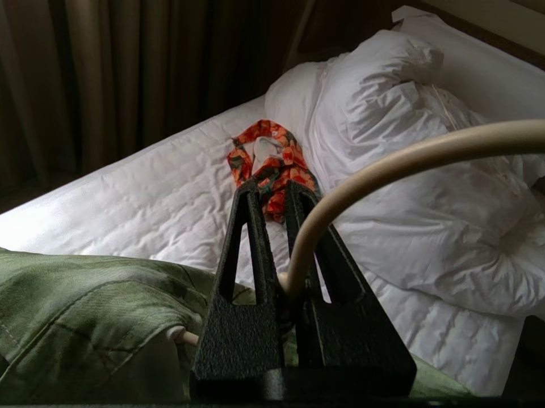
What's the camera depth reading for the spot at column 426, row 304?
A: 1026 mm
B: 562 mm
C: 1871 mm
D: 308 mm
A
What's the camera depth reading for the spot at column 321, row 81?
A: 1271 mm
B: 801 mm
A
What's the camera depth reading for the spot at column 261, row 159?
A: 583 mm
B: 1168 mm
B
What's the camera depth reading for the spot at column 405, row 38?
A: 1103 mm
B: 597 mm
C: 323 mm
A
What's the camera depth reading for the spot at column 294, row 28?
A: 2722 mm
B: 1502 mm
B
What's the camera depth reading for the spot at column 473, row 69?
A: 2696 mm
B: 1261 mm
B
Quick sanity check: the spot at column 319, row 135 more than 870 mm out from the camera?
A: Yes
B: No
A
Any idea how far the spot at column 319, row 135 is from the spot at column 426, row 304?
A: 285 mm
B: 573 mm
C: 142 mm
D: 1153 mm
B
